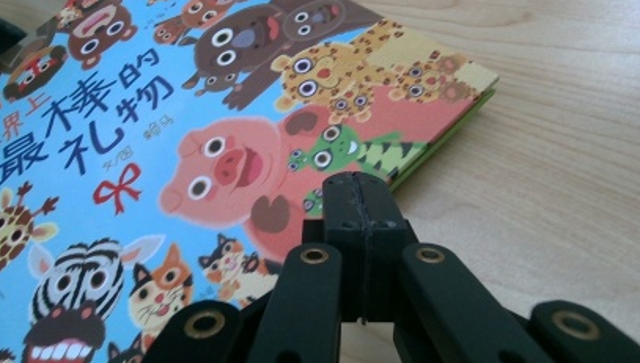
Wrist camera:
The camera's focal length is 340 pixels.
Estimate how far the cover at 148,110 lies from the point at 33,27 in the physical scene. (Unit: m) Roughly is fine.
0.22 metres.
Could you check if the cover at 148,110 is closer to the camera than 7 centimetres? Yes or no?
No.
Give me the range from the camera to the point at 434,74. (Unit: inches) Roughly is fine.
5 inches.
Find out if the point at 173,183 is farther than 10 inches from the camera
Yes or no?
No.
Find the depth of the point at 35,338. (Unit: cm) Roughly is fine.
12 centimetres.
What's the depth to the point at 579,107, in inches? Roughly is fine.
5 inches.
